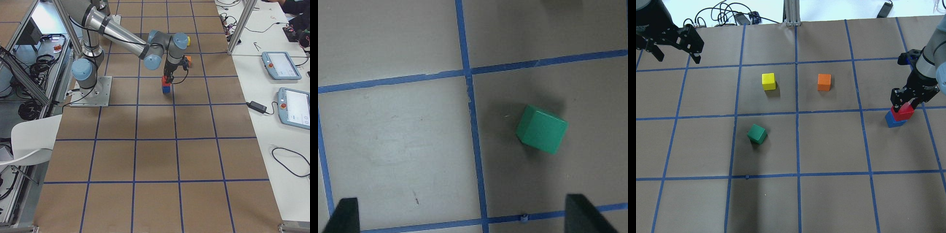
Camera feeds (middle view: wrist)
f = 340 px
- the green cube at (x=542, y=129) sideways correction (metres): right by 0.13
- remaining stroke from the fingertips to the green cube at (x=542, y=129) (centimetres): 30
